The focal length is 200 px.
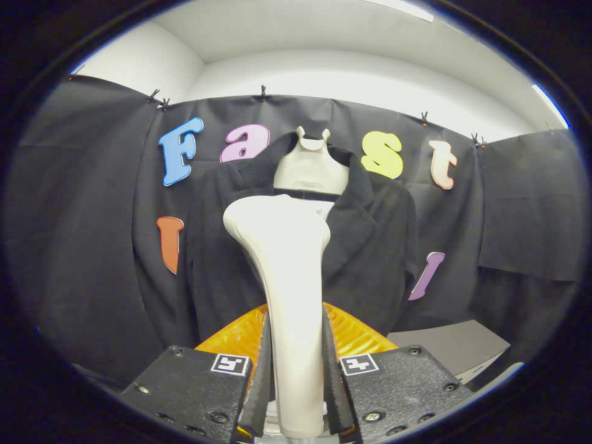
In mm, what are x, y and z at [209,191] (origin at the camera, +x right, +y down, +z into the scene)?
(-136, -56, 290)

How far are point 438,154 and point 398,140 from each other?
0.779 ft

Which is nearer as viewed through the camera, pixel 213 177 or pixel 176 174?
pixel 213 177

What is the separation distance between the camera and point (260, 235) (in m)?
0.14

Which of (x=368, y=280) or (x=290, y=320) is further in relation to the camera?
(x=368, y=280)

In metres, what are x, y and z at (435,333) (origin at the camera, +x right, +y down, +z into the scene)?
(0.500, 0.459, 0.462)

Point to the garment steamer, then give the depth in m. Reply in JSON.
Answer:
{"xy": [285, 271], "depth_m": 0.124}

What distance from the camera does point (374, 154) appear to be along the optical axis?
2.470ft

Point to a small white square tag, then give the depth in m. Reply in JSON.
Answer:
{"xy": [230, 364], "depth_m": 0.056}

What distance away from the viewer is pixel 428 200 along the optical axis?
73.9 centimetres

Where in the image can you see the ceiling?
(298,26)

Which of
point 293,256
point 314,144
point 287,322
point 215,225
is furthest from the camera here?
point 314,144

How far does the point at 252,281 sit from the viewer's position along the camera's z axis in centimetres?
27.1

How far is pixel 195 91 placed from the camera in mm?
785

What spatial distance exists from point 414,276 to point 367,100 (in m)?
0.96

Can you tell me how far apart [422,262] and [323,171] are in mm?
744

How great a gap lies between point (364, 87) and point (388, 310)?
3.719 feet

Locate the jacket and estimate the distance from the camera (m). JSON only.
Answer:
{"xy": [375, 246], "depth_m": 0.286}

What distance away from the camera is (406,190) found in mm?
318

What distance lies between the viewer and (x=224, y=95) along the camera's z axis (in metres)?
0.78

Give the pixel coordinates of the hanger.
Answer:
[311, 166]

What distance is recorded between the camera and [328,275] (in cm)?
27.1
